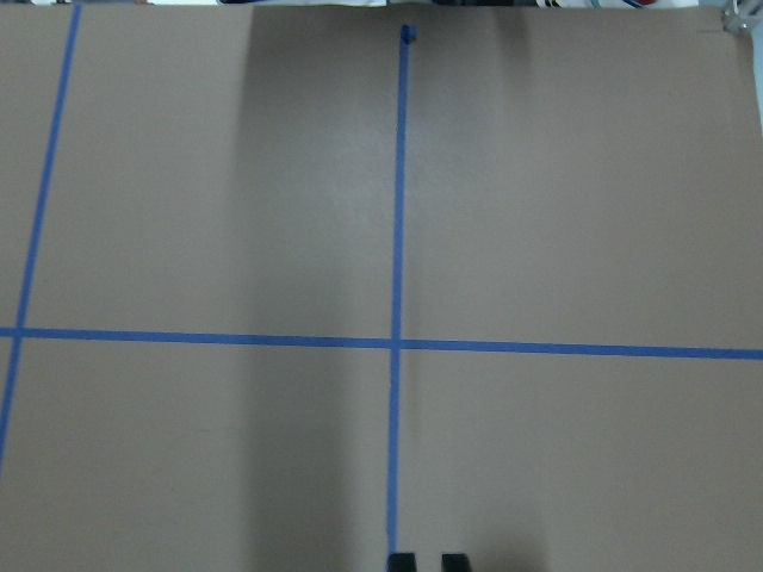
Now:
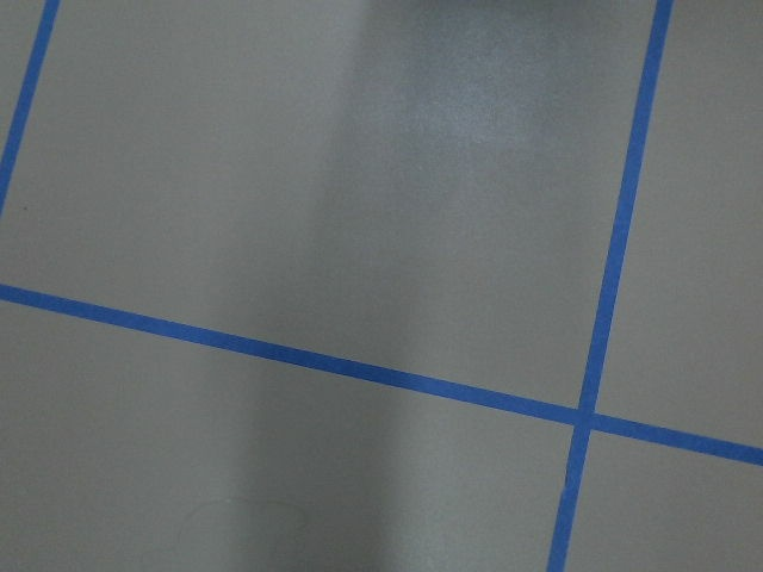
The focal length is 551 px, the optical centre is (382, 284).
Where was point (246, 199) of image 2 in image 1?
[195, 254]
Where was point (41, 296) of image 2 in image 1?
[77, 332]
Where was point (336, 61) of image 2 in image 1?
[237, 168]
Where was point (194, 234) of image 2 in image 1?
[166, 279]
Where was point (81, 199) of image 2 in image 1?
[96, 271]
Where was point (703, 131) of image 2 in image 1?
[449, 173]
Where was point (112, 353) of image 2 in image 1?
[125, 358]
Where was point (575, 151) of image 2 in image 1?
[379, 196]
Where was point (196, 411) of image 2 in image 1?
[180, 383]
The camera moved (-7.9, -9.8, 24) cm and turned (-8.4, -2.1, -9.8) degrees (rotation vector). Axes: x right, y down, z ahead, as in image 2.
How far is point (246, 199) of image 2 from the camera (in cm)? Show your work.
Same point in image 1: (195, 254)
Lens distortion: small
Without the rotation = (195, 254) rotated by (8.4, 2.1, 9.8) degrees = (228, 143)
Parallax in y = 143 − 199 = -56 px
Pixels from centre = 143 − 284 = -141 px
Depth = (focal length × move down − pixels from centre × move ahead) / parallax = (551 × (-9.8) − (-141) × 24) / (-56) = (-5399.8 − (-3384)) / (-56) = -2015.8 / (-56) = 36.0 cm
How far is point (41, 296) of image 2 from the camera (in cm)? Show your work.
Same point in image 1: (77, 332)
Lens distortion: small
Without the rotation = (77, 332) rotated by (8.4, 2.1, 9.8) degrees = (105, 201)
Parallax in y = 201 − 296 = -95 px
Pixels from centre = 201 − 284 = -83 px
Depth = (focal length × move down − pixels from centre × move ahead) / parallax = (551 × (-9.8) − (-83) × 24) / (-95) = (-5399.8 − (-1992)) / (-95) = -3407.8 / (-95) = 35.9 cm
